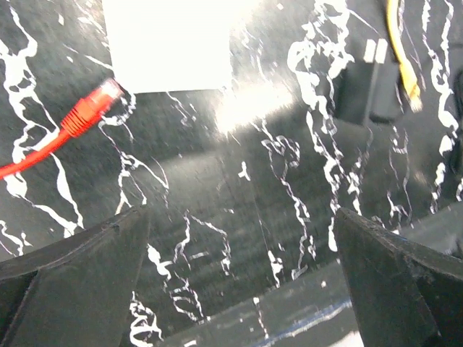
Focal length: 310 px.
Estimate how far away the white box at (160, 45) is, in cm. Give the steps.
Actual size ≈ 7.6 cm
Edges: (110, 46), (228, 45)
Size in the image = √((228 − 110)² + (46 − 45)²) = 118 px
Distance from the camera = focal length × actual size / size in the image = 310 × 7.6 / 118 = 20.0 cm
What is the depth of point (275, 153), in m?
0.261
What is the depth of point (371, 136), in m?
0.288
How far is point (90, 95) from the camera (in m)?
0.199
